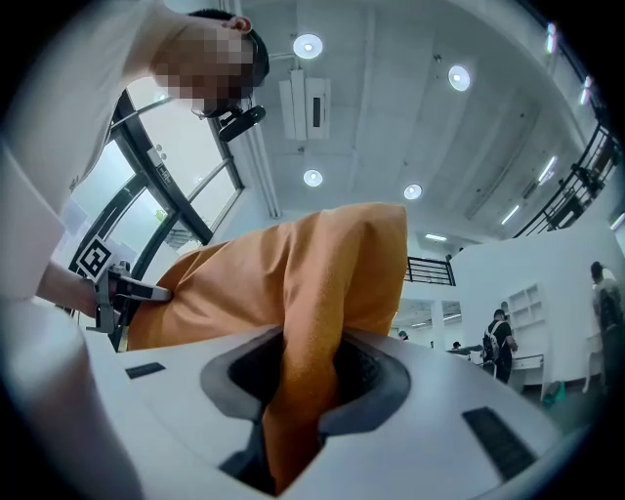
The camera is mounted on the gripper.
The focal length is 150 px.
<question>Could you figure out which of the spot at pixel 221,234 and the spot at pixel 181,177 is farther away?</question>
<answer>spot at pixel 221,234</answer>
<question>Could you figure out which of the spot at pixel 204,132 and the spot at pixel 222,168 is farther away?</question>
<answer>spot at pixel 222,168</answer>
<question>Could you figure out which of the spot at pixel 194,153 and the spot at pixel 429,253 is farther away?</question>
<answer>spot at pixel 429,253</answer>
